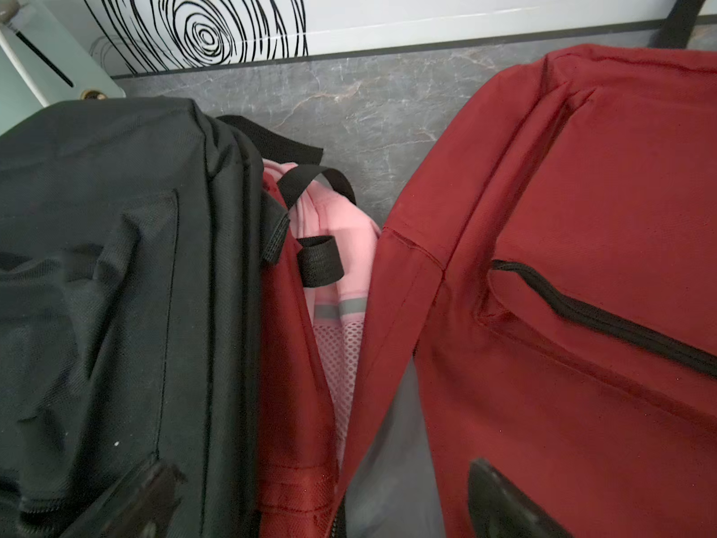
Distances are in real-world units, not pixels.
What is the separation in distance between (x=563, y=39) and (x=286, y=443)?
0.418 metres

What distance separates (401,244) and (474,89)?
0.200m

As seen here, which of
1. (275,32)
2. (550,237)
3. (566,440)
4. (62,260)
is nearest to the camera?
(62,260)

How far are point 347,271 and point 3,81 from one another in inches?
15.10

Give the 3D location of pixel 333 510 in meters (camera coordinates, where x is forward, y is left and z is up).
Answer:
(0.137, 0.012, -0.103)

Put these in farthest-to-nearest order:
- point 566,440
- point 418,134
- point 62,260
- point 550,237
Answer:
1. point 418,134
2. point 550,237
3. point 566,440
4. point 62,260

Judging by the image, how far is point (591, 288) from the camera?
0.696ft

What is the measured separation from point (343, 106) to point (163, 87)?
281 millimetres

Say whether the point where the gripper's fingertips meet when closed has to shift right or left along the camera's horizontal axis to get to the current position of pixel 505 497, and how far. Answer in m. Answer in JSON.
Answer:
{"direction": "right", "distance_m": 0.046}

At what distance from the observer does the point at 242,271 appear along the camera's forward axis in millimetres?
151

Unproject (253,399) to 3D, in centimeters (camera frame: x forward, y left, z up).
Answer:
(14.2, 5.2, -6.0)

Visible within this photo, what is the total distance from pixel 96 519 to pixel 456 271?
206mm

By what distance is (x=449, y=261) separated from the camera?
21.8 cm

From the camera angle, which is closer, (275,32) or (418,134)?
(418,134)

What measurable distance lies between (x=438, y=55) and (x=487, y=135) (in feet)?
0.489

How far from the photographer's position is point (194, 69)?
0.413m

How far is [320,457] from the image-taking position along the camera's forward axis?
0.488 ft

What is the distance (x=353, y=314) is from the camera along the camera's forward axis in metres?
0.193

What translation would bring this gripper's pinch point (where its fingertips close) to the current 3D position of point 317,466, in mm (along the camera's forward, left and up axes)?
(53, 10, -40)

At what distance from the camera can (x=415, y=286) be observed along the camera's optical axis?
0.652 ft

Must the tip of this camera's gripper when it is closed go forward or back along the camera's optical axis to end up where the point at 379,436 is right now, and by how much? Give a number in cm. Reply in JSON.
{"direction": "forward", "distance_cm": 6.3}

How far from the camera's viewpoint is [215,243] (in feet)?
0.510

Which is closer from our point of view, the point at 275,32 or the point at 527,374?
the point at 527,374

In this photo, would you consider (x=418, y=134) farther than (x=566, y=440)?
Yes

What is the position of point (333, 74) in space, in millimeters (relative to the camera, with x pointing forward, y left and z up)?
(355, 32, 214)

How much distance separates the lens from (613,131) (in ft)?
0.831

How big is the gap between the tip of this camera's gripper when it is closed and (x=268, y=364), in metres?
0.078
